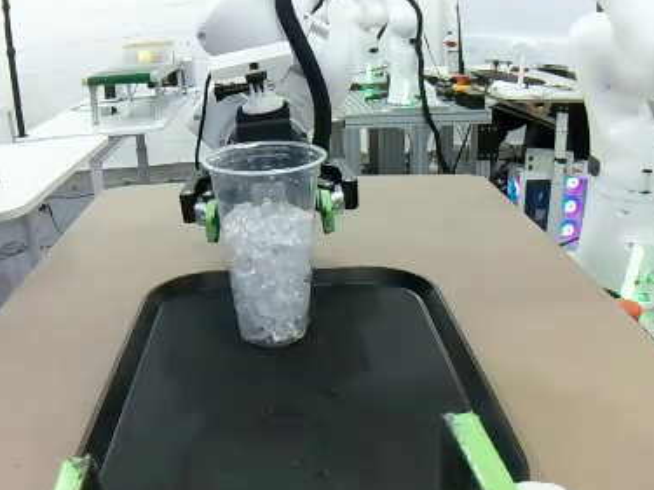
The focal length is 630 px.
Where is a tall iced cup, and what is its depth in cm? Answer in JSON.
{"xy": [265, 183], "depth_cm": 42.6}
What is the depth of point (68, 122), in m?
2.498
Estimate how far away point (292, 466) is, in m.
0.368
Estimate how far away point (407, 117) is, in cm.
220.7
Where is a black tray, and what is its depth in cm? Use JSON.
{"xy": [234, 447], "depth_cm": 38.8}
